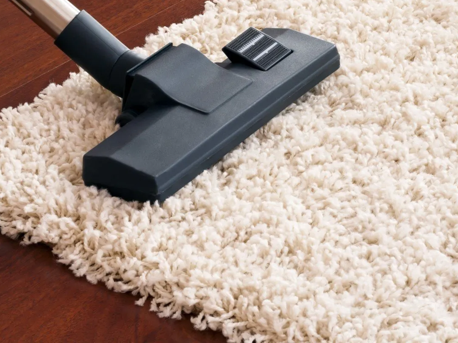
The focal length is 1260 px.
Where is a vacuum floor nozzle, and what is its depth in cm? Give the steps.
Pixel: (202, 109)
Edges: (85, 180), (324, 41)
Apparent size = √((324 - 85)² + (180 - 41)²) = 276 px
Actual size ≈ 24.1 cm
Depth = focal length · actual size / apparent size = 1260 · 24.1 / 276 = 110.0 cm
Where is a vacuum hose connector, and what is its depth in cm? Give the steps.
Pixel: (97, 51)
Edges: (68, 24), (125, 77)
Apparent size = √((125 - 68)² + (77 - 24)²) = 78 px
Actual size ≈ 7.1 cm
Depth = focal length · actual size / apparent size = 1260 · 7.1 / 78 = 114.7 cm
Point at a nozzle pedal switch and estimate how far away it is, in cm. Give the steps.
Pixel: (256, 50)
Edges: (223, 47), (290, 53)
Apparent size = √((290 - 223)² + (53 - 47)²) = 67 px
Actual size ≈ 6.1 cm
Depth = focal length · actual size / apparent size = 1260 · 6.1 / 67 = 114.7 cm
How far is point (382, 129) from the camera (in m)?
1.13
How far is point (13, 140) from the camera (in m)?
1.15
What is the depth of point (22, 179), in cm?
109.8
